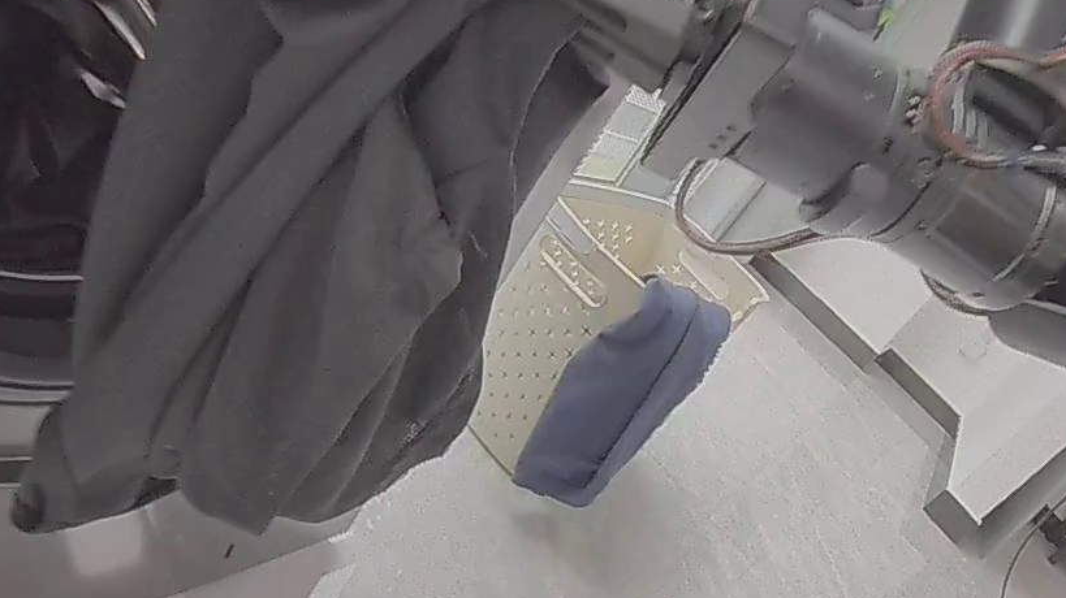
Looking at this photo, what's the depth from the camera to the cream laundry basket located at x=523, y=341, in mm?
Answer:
869 millimeters
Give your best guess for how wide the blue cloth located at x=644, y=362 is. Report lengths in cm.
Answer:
12.7 centimeters
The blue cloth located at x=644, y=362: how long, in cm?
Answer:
31.4 centimeters
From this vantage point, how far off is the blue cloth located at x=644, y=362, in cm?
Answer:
76.5 centimeters
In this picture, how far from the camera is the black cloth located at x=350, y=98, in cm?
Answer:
19.1 centimeters
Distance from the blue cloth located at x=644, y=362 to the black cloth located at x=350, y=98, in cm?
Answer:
60.0 centimeters
